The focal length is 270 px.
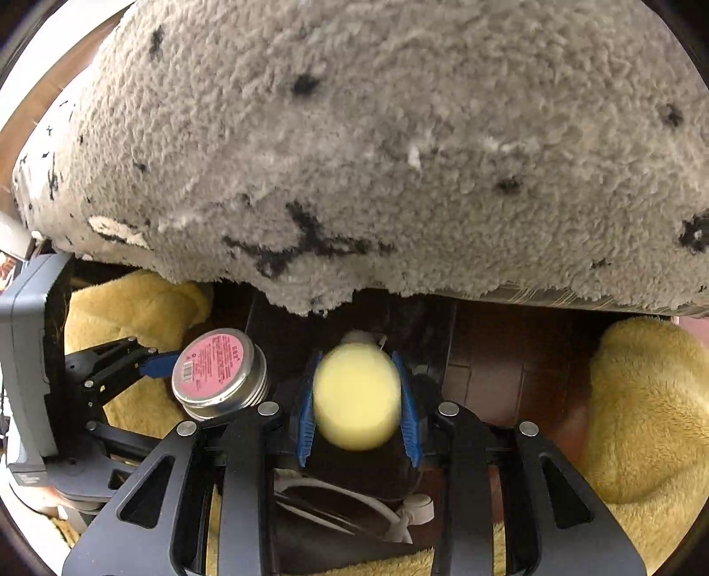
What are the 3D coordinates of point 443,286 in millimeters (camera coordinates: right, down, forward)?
(48, -2, 140)

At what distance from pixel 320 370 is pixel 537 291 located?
0.12m

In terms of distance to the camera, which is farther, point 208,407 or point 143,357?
point 143,357

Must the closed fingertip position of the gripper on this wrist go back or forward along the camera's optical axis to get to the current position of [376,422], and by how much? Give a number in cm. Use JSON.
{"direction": "back", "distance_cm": 4.3}

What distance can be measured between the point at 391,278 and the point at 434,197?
0.07 metres

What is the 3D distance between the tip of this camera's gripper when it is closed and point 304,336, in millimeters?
121

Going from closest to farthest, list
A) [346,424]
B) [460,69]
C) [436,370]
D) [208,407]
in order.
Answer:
[460,69], [346,424], [208,407], [436,370]

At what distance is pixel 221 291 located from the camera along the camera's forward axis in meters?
0.50

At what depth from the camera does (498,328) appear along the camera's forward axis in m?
0.36

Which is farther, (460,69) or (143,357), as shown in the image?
(143,357)

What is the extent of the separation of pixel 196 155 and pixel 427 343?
19.6cm

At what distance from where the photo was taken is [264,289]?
0.635 ft

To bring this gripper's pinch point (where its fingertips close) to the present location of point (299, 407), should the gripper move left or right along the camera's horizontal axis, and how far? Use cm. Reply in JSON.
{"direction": "left", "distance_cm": 1.8}

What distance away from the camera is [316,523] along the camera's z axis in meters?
0.21

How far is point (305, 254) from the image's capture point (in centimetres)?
14.3

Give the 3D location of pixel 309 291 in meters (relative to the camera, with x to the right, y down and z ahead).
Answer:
(-0.027, 0.000, 0.169)

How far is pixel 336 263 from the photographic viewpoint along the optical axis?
0.475 ft

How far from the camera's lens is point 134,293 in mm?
312

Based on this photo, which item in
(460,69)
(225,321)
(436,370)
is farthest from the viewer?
(225,321)

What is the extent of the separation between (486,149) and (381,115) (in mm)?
29

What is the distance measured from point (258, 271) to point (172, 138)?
10.6 centimetres

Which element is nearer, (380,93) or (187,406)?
(380,93)

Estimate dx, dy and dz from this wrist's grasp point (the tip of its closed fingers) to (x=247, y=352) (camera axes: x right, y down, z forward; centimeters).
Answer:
(-6.5, 0.1, 2.6)

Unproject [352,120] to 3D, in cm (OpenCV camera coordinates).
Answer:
(0.0, -4.6, 6.4)

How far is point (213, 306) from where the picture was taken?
0.49m

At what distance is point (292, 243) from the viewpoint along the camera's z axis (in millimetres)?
134

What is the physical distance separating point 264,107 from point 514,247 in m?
0.10
